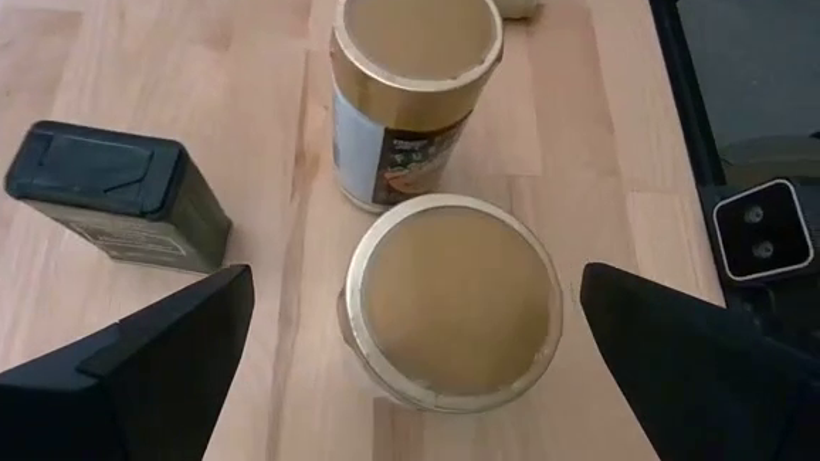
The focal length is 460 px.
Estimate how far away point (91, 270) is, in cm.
22.7
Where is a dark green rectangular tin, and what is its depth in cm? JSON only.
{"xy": [118, 195], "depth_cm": 15.7}
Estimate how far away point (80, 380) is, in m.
0.057
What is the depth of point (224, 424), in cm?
20.6
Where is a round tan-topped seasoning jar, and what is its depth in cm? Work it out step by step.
Pixel: (449, 298)
Opposite edges: (347, 270), (559, 340)
Size in the image = √((559 - 347)² + (340 - 270)²) = 223 px
Real size ≈ 5.8 cm
Distance from the camera = focal length · real size / size in the image = 460 · 5.8 / 223 = 12.0 cm
